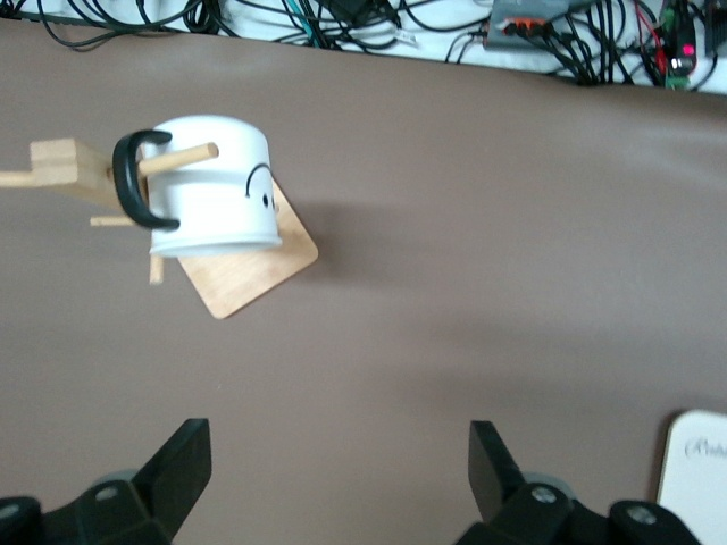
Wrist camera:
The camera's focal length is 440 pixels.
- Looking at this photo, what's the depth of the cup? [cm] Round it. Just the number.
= 29
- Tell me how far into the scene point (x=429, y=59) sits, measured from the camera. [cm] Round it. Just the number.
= 59
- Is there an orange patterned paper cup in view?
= no
